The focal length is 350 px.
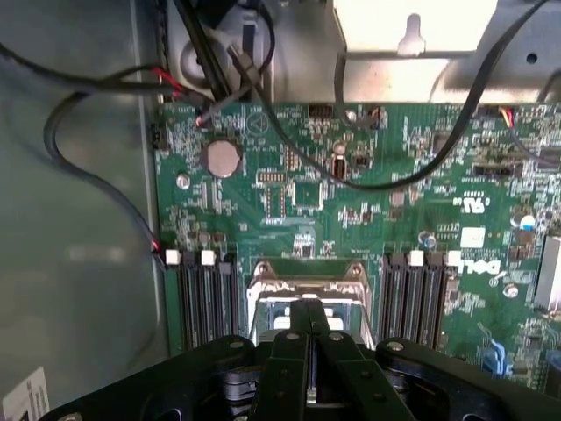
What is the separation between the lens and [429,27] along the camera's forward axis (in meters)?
0.103

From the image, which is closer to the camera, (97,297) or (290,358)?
(290,358)

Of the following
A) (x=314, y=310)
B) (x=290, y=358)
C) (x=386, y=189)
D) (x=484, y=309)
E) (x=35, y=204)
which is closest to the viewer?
(x=290, y=358)

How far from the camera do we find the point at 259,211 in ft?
0.666

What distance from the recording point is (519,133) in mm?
185

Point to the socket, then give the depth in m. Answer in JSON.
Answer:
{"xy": [289, 286], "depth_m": 0.207}

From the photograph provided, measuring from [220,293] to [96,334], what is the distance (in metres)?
0.078

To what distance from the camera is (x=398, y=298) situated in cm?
20.6

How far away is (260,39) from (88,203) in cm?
12.9

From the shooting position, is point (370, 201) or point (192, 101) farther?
point (370, 201)

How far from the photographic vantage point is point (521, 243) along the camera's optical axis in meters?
0.196

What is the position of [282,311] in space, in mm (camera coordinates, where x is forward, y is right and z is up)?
(205, 2, -58)

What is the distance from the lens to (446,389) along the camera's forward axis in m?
0.086

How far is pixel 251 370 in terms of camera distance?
0.096 meters

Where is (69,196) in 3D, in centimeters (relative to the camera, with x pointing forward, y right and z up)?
(12.9, -7.9, 0.7)

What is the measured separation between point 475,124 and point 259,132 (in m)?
0.118

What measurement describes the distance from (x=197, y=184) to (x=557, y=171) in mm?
202

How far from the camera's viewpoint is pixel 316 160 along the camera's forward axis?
194mm
